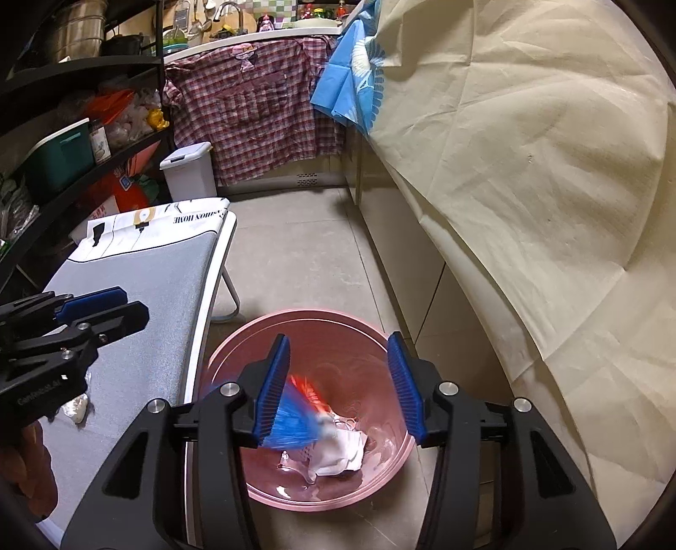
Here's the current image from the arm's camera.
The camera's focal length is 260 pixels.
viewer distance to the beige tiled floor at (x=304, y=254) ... 89.4 cm
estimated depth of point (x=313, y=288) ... 77.9 cm
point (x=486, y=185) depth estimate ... 16.4 cm
